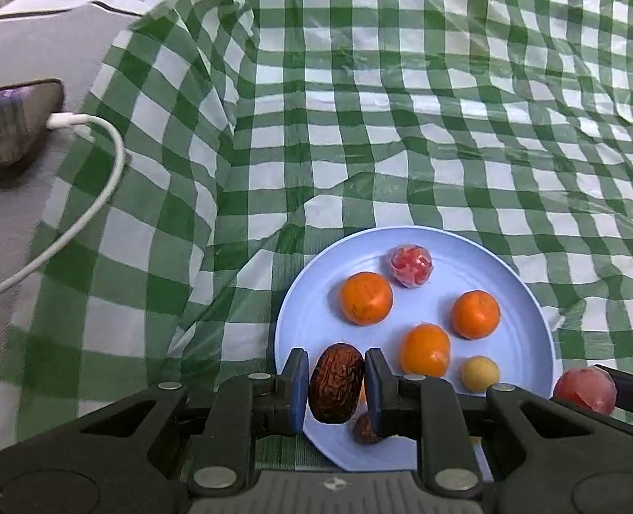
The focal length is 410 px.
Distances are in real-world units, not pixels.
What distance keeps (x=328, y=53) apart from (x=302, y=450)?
45.2 centimetres

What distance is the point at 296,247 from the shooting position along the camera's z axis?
32.8 cm

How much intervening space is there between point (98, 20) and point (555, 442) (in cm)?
38.5

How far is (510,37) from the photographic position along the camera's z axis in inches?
17.85

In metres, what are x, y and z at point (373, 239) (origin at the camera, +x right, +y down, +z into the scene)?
(0.044, -0.013, 0.316)

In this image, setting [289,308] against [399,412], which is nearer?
[399,412]

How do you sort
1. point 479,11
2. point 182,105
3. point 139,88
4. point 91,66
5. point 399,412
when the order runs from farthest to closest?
point 479,11, point 182,105, point 139,88, point 91,66, point 399,412

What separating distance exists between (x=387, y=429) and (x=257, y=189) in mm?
299

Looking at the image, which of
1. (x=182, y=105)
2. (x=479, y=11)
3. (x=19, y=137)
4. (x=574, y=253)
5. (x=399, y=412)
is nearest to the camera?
(x=399, y=412)

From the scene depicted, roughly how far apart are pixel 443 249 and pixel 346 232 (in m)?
0.08

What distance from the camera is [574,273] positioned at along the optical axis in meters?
0.33

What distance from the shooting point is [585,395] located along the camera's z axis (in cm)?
14.7

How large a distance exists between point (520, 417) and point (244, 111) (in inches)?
16.87

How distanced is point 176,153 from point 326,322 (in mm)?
173

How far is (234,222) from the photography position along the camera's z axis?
0.35 metres

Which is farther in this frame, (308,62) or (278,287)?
(308,62)

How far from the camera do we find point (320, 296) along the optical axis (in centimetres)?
29.4

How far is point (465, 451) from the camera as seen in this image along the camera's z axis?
0.07 m

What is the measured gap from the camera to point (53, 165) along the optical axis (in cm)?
19.2

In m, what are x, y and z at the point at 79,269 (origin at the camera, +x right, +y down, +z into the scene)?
(-0.127, 0.006, 0.194)

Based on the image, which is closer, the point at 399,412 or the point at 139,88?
the point at 399,412

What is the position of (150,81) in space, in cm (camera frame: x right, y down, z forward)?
(-13.2, -13.8, 28.3)

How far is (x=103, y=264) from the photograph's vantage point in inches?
8.19
